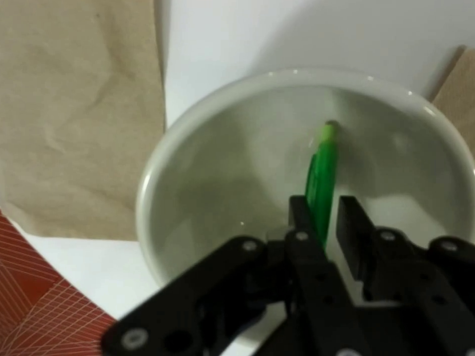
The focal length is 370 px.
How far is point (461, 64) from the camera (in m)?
0.165
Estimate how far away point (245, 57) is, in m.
0.171
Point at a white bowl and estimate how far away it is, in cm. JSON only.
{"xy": [224, 173], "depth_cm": 17.6}
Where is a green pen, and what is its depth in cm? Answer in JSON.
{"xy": [322, 171], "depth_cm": 16.2}
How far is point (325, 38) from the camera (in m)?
0.165
